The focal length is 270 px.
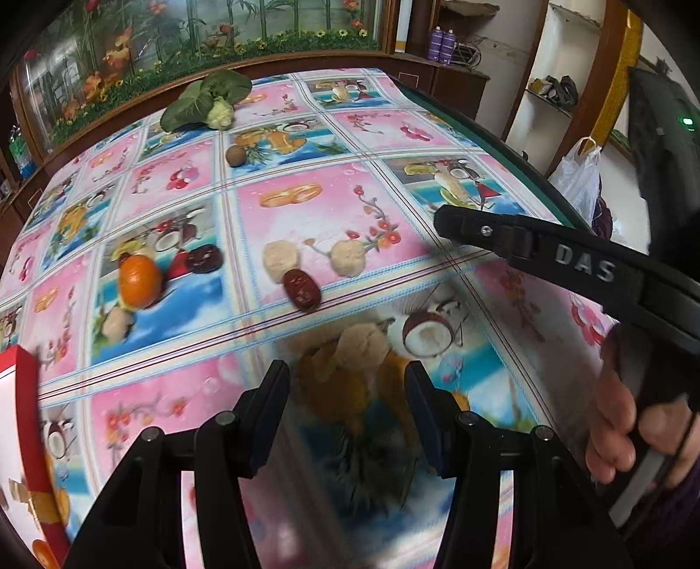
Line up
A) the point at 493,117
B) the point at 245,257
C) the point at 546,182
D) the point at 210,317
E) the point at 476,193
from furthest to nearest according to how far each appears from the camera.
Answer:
1. the point at 493,117
2. the point at 546,182
3. the point at 476,193
4. the point at 245,257
5. the point at 210,317

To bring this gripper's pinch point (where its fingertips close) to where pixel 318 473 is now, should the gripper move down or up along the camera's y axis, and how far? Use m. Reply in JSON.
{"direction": "down", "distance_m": 0.049}

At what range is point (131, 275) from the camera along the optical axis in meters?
0.126

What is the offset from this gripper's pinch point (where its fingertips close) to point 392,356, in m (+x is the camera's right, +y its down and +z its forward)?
(0.024, -0.002, 0.011)

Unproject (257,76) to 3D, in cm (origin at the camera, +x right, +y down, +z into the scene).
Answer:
(-37.0, -90.6, 79.1)

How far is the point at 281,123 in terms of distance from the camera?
0.290 meters

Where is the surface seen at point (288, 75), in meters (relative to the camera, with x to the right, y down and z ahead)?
(-0.107, -0.405, 0.364)

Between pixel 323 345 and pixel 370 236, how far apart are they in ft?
0.281

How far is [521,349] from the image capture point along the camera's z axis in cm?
14.5

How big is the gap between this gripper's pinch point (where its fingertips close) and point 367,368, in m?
0.012

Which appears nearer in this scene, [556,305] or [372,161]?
[556,305]

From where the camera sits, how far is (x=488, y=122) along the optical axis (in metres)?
1.155

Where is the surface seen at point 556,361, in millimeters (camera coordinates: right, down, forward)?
(143, 45, 140)

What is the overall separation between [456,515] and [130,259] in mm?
197

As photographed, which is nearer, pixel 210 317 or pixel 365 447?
pixel 365 447

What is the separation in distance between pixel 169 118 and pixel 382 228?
1.142 feet

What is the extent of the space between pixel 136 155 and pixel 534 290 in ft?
1.658

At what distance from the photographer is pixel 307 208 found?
19.8 cm

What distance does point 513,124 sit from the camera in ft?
2.749

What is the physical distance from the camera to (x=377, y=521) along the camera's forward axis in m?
0.094

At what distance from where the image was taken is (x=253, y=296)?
0.156 meters

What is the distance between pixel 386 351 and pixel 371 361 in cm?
1.0

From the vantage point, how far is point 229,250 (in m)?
0.173

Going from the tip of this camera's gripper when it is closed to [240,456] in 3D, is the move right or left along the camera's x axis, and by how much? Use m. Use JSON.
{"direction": "left", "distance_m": 0.031}

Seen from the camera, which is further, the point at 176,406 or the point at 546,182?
the point at 546,182

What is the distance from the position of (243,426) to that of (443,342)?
0.378 feet

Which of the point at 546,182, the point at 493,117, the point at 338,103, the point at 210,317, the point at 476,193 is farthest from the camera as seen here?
the point at 493,117
